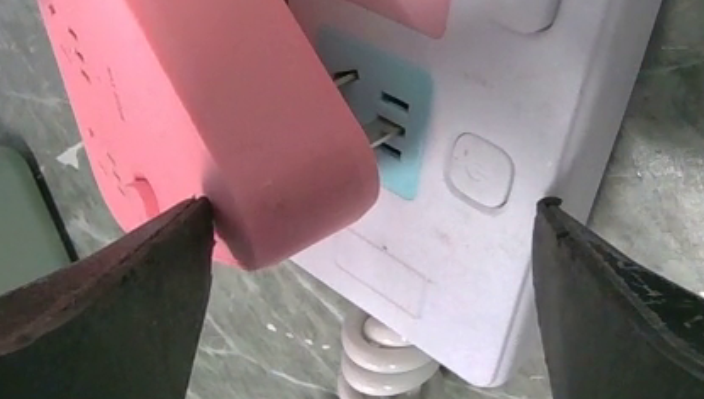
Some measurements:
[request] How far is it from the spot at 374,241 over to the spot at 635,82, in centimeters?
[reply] 7.6 centimeters or so.
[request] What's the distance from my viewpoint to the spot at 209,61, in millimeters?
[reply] Maybe 140 millimeters.
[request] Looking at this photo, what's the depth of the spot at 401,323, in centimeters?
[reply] The camera is 19.5 centimeters from the spot at 401,323.
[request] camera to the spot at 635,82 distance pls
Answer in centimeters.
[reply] Roughly 14.4 centimeters.
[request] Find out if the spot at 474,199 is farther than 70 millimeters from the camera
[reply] yes
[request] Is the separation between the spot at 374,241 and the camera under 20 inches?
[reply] yes
